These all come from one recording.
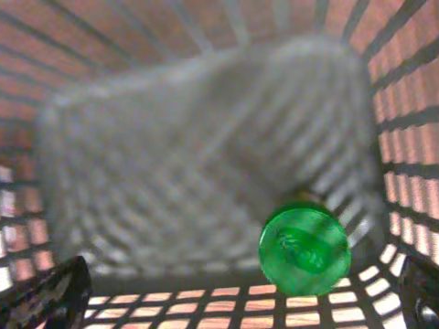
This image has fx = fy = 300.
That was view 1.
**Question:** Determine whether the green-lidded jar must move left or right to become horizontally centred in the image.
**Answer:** left

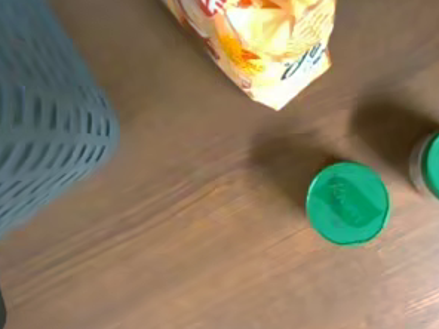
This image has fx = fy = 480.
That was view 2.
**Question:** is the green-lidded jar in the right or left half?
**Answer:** right

